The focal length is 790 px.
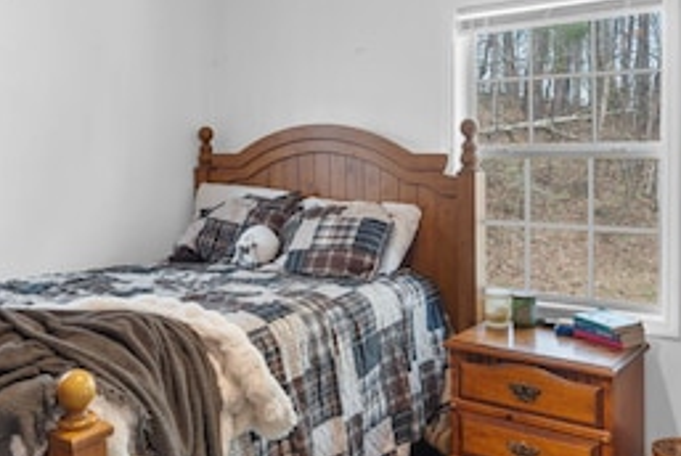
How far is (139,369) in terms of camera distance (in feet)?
6.53

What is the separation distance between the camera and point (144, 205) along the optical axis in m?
4.15

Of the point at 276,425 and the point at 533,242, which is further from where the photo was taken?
the point at 533,242

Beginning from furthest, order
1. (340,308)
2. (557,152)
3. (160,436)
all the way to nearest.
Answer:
1. (557,152)
2. (340,308)
3. (160,436)

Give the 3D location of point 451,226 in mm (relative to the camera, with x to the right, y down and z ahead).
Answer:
(488, -15, 3525)

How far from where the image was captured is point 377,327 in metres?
3.06

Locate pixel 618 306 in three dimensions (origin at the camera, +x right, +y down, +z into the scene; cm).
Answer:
(115, 31, 335)

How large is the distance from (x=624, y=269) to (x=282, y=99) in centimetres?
192

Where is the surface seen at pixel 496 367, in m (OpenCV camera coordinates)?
(0.59, 0.52, 3.06)

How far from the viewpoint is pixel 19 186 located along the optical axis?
3534mm

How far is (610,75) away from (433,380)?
4.87 ft

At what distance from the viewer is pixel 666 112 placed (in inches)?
122

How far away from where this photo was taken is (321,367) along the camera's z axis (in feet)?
8.99

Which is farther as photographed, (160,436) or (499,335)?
(499,335)

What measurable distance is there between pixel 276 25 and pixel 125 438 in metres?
2.82

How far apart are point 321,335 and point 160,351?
805mm

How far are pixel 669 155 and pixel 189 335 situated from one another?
6.63ft

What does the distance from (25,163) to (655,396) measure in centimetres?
286

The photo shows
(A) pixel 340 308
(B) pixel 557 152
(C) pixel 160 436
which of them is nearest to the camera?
(C) pixel 160 436

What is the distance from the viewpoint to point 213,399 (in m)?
2.14

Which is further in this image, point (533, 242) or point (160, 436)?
point (533, 242)

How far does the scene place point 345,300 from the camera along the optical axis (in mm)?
2970

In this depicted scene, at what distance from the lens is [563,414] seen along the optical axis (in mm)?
2924
